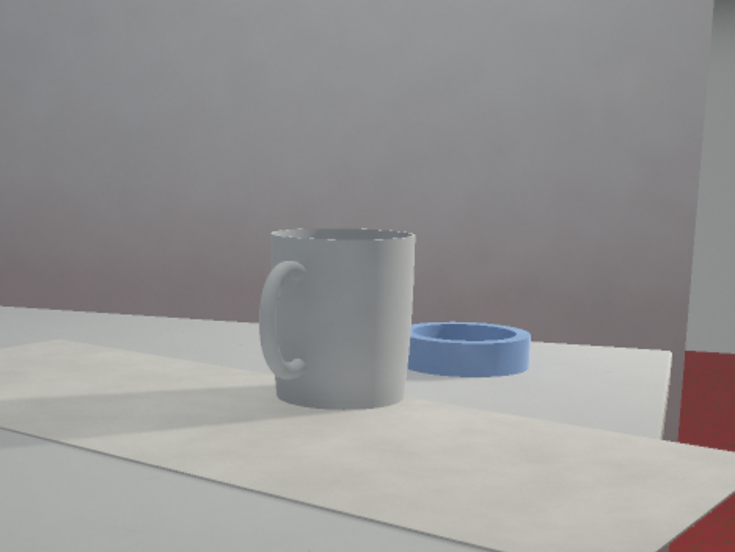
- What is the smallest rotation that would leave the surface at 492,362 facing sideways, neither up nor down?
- roughly 0°
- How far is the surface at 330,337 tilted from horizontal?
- roughly 88°
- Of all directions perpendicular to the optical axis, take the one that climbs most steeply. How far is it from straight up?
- roughly 7°
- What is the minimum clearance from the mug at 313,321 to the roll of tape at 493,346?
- roughly 0.06m
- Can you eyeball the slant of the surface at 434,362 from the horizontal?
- roughly 90°
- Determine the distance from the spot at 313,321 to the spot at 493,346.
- roughly 0.17m
